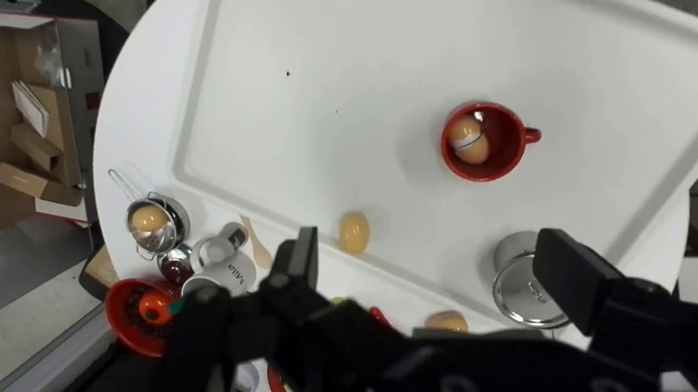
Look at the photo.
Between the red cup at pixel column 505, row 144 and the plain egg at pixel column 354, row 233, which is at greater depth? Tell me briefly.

The plain egg.

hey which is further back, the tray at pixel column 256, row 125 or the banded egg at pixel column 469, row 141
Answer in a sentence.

The tray lies farther out.

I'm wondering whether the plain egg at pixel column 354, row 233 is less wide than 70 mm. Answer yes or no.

yes

